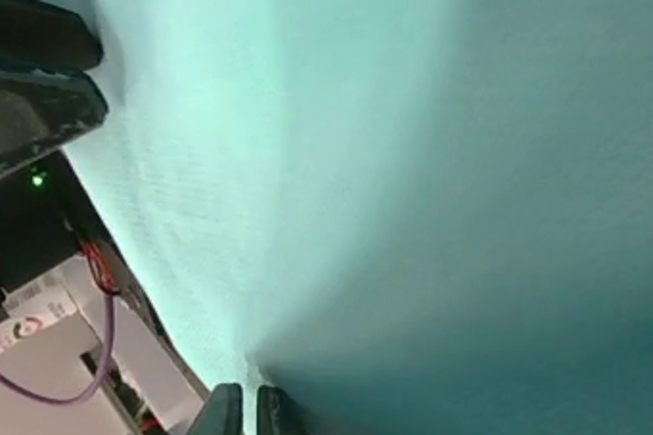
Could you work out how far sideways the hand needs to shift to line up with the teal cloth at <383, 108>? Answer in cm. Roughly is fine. Probably 2 cm to the right.
